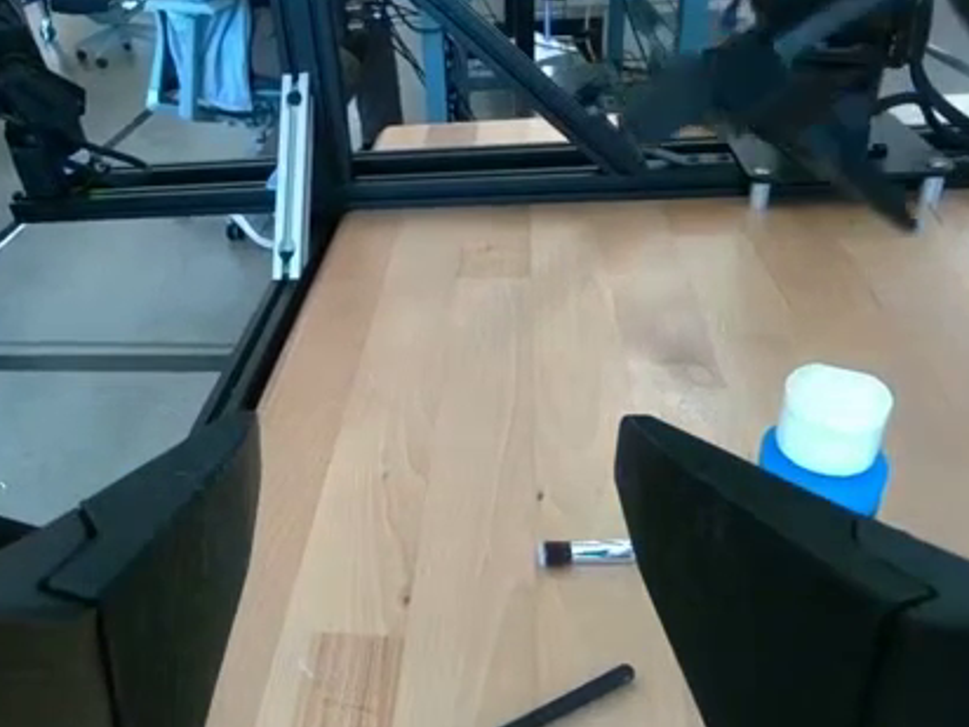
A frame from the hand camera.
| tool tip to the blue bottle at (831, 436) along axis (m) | 0.093 |
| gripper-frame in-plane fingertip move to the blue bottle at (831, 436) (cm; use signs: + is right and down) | [+11.7, +5.1] |
